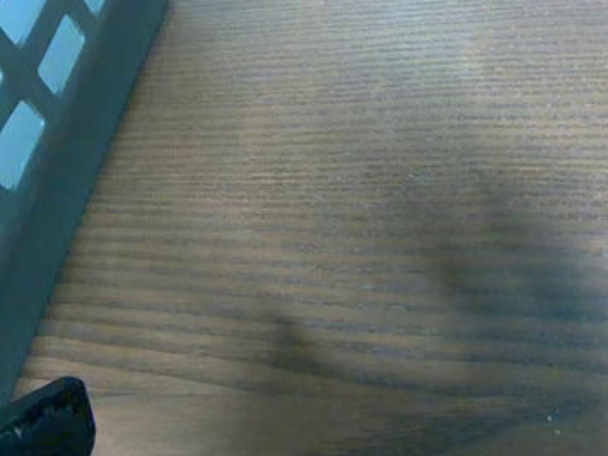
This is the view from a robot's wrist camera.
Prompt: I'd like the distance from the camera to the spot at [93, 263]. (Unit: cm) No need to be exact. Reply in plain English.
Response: From the viewpoint of this photo, the spot at [93, 263] is 21 cm away.

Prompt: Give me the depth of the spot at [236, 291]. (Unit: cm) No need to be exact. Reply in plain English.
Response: From the viewpoint of this photo, the spot at [236, 291] is 19 cm away.

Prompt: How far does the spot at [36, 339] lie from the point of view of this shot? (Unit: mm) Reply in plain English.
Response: Relative to the camera, the spot at [36, 339] sits at a depth of 204 mm.

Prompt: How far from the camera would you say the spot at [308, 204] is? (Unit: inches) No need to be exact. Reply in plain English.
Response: The z-distance from the camera to the spot at [308, 204] is 8 in.

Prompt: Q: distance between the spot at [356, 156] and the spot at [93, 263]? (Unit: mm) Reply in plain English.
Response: The spot at [356, 156] and the spot at [93, 263] are 105 mm apart.

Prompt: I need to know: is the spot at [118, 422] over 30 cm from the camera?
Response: no

